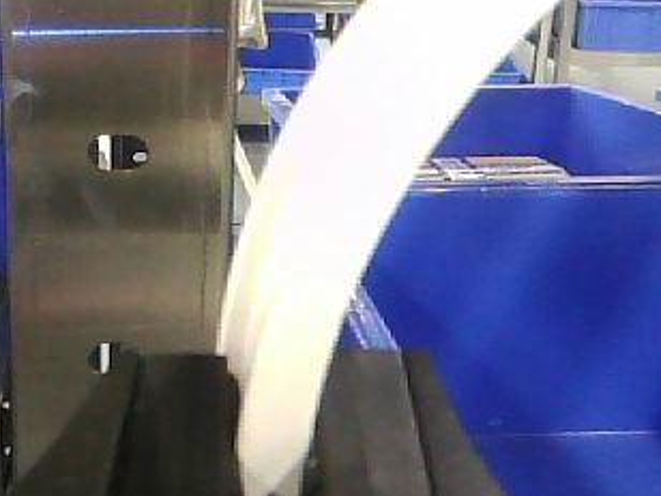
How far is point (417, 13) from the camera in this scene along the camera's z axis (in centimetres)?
9.8

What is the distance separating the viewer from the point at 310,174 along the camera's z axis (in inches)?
4.04

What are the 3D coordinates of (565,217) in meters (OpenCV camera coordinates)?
(0.146, -0.020, 0.677)

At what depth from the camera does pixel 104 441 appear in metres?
0.100

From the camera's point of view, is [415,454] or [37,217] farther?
[37,217]

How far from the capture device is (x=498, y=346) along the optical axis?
70.3cm

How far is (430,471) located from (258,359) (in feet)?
0.065

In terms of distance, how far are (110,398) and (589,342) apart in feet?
2.040

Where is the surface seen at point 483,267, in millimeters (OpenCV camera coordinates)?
(95, 11, 677)

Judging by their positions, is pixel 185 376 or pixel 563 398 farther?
pixel 563 398

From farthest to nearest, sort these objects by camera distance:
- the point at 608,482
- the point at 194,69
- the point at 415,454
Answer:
the point at 608,482
the point at 194,69
the point at 415,454

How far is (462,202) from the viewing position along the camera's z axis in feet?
2.160

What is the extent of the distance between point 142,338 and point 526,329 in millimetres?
491

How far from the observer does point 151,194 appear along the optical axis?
22.1 cm

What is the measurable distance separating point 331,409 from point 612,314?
615 mm

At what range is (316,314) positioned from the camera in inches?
4.11

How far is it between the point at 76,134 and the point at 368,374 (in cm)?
12.0

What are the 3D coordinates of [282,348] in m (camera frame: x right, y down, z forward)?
(-0.005, 0.010, 0.105)

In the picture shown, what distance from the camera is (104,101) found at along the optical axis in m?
0.208

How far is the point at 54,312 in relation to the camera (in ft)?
0.758

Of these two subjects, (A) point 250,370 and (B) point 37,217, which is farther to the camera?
(B) point 37,217

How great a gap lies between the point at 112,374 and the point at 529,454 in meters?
0.624

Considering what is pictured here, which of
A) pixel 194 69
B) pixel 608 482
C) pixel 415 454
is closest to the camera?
pixel 415 454
